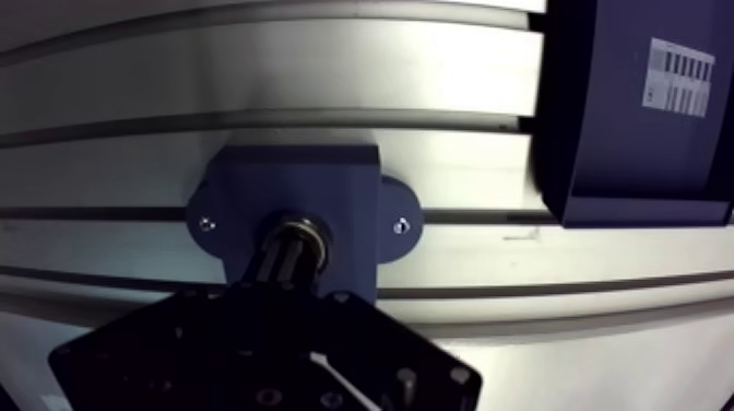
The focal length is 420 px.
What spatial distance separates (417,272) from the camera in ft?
0.742

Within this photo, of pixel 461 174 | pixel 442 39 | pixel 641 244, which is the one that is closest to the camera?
pixel 442 39

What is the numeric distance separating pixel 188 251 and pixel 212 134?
0.072m

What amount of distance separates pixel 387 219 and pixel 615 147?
12.4cm

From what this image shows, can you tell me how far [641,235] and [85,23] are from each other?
33.2cm

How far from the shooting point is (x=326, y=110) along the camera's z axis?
0.189 metres

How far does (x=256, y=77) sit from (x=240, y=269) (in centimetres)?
9.0

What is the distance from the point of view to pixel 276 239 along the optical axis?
17.2 centimetres

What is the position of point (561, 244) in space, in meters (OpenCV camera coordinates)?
(0.113, 0.015, 0.218)

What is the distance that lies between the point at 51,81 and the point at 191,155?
9.5 cm

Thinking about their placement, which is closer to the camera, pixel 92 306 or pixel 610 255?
pixel 610 255

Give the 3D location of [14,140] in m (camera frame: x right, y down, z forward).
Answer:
(-0.216, -0.047, 0.190)

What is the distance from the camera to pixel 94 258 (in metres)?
0.224

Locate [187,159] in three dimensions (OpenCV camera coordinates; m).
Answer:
(-0.087, -0.029, 0.195)

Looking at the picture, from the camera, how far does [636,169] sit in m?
0.188

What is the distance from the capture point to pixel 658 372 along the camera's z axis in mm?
265

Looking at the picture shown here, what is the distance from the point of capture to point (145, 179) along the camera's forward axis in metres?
0.199

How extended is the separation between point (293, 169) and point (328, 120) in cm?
3.4

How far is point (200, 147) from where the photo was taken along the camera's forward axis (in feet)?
0.629

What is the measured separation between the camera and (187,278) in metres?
0.227

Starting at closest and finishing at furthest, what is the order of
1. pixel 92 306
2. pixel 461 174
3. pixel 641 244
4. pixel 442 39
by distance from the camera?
pixel 442 39 < pixel 461 174 < pixel 641 244 < pixel 92 306

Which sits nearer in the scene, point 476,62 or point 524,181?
point 476,62

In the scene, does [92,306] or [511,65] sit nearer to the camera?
[511,65]
